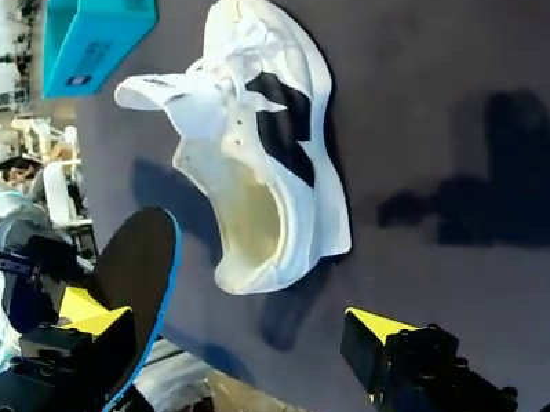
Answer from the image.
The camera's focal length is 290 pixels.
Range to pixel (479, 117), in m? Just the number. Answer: 0.175
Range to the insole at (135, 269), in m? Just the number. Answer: 0.178
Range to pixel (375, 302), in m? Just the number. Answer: 0.266
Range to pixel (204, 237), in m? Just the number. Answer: 0.415
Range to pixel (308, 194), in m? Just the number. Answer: 0.220
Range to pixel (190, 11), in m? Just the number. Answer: 0.333
